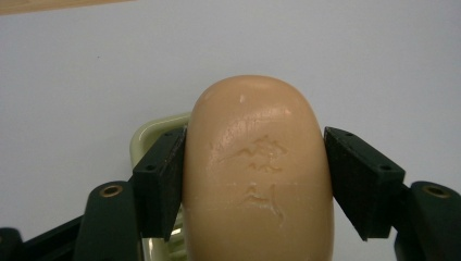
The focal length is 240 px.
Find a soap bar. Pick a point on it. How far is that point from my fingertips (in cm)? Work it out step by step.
Where the fingertips would meet: at (250, 146), depth ≈ 11.4 cm
Soap bar: at (258, 198), depth ≈ 7.3 cm
Ahead = object depth - fingertip depth = 7.3 - 11.4 = -4.1 cm
Right of the fingertips ≈ -0.1 cm
Down from the fingertips ≈ 1.4 cm
Distance = sqrt(ahead^2 + right^2 + down^2) = sqrt((-4.1)^2 + (-0.1)^2 + 1.4^2) = 4.3 cm
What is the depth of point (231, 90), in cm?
9.0
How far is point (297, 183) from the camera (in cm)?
7.7
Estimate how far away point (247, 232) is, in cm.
7.1
